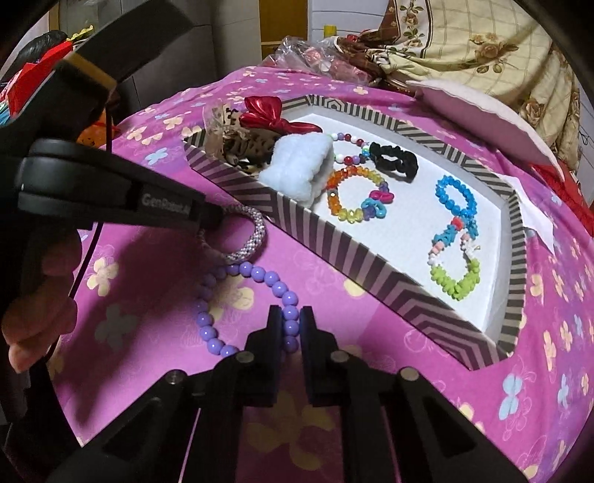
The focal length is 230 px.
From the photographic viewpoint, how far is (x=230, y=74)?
55.3 cm

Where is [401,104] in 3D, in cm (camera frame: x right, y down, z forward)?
(26.7, -34.7, 39.4)

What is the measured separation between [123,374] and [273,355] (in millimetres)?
110

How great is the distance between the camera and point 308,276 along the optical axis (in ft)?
0.48

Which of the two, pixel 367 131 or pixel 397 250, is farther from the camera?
pixel 367 131

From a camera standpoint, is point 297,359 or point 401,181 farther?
point 401,181

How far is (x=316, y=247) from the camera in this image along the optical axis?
0.481 feet

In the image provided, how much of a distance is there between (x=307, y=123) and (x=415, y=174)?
14.3cm

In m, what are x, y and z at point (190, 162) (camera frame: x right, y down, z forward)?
(-0.106, -0.102, 0.221)

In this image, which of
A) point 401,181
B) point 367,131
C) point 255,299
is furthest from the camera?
point 367,131

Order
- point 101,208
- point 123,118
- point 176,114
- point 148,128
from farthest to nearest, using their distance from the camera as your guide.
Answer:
point 123,118 > point 176,114 > point 148,128 > point 101,208

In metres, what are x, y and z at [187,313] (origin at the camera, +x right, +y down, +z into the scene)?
(-0.063, 0.038, 0.132)

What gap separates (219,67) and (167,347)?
1.87 meters

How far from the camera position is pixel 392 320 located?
12.6 centimetres

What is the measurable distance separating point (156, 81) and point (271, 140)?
3.896 ft

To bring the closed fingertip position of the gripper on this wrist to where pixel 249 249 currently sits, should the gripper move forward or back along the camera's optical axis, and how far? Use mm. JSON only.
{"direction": "forward", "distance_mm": 20}

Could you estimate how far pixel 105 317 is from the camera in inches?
4.99

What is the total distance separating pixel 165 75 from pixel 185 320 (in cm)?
134.3

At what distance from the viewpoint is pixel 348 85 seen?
0.51m

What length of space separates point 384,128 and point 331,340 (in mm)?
290

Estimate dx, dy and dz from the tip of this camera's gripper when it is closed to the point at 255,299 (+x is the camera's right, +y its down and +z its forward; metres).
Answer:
(-0.020, -0.009, 0.009)

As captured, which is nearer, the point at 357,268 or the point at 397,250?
the point at 357,268

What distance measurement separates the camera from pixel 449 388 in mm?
94

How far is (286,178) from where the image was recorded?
152 mm

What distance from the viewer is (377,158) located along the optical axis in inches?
8.55

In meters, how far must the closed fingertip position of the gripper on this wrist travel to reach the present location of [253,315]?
0.02

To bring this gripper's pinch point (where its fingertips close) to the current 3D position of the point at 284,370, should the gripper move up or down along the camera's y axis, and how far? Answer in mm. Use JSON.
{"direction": "down", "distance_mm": 27}
